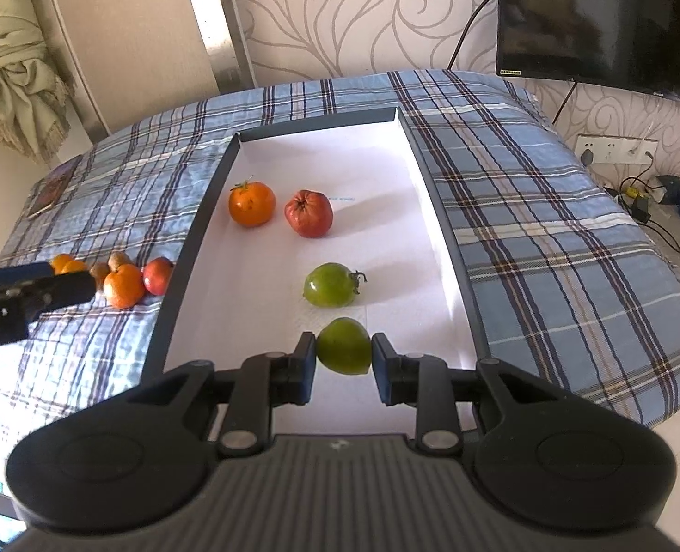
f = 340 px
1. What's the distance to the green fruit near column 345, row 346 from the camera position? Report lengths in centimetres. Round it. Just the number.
13
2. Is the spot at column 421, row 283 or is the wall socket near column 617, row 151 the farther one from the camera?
wall socket near column 617, row 151
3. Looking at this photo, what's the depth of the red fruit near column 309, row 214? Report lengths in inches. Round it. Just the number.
9
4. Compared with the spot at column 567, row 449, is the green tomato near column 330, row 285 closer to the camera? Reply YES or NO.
NO
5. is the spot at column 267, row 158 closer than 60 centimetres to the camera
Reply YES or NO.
YES
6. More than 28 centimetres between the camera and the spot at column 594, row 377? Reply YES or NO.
NO
